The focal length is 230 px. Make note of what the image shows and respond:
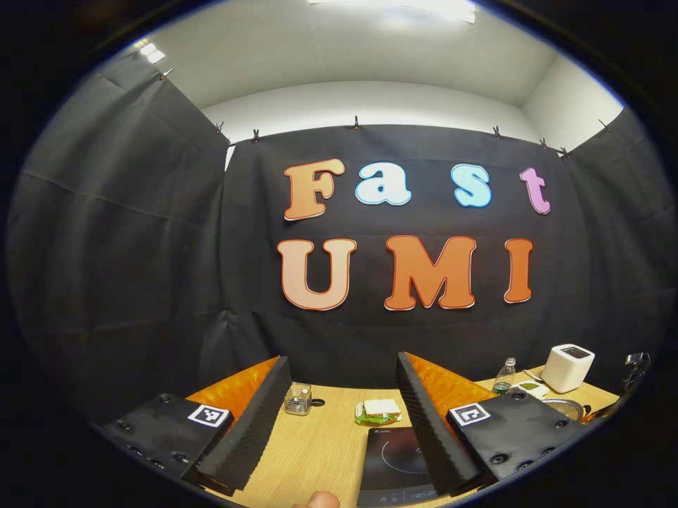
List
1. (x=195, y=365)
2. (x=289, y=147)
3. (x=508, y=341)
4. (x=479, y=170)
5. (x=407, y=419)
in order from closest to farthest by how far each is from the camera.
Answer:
(x=407, y=419) → (x=195, y=365) → (x=508, y=341) → (x=479, y=170) → (x=289, y=147)

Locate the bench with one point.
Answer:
(317, 444)

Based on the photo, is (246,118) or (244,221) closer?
(244,221)

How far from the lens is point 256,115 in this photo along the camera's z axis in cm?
219.4

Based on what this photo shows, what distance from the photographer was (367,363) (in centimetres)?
82.5

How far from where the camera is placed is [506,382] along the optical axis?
404mm

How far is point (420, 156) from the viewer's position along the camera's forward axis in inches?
37.16

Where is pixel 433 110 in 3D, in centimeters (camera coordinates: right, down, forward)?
(88.0, -152.8, 157.1)

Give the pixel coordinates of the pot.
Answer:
(566, 407)

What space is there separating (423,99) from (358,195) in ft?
5.896

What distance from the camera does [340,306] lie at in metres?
0.883

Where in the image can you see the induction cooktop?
(396, 458)

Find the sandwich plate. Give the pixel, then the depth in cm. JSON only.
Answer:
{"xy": [378, 411], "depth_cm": 50.4}

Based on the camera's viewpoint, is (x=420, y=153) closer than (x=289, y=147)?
Yes

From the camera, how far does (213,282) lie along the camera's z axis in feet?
2.838

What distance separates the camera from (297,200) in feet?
3.328

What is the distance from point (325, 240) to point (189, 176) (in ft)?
2.210

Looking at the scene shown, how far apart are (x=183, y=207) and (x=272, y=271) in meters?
0.502

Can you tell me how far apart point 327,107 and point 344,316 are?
240.4cm

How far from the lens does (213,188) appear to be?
93.4 cm

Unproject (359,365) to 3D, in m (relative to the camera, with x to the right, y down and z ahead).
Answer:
(0.084, 0.527, 0.831)
